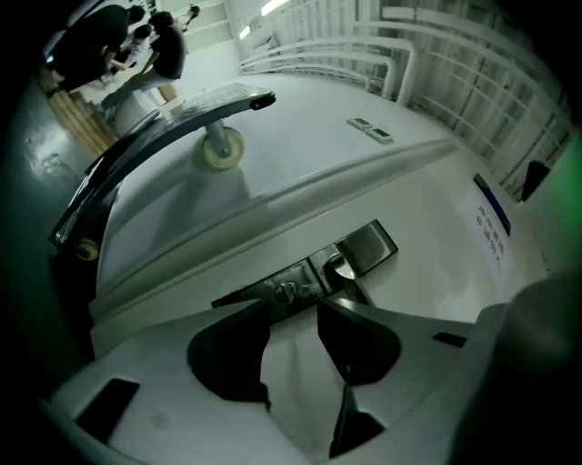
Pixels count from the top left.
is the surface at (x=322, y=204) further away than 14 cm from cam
yes
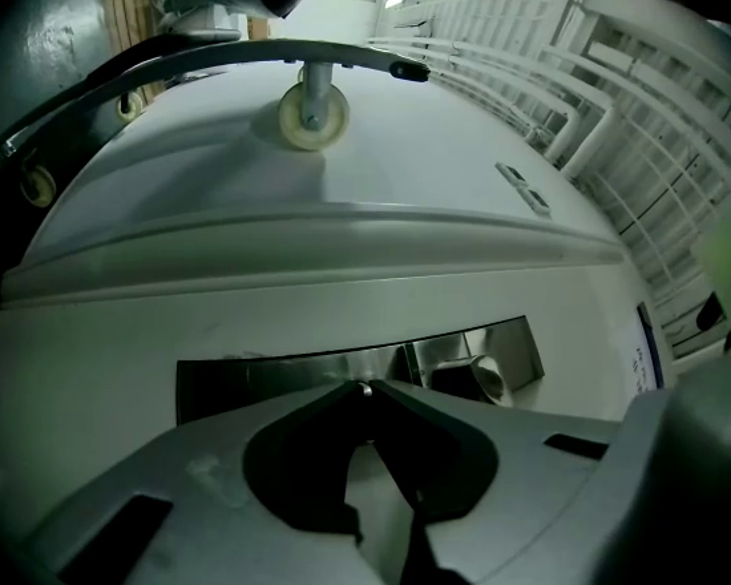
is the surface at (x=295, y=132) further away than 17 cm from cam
yes
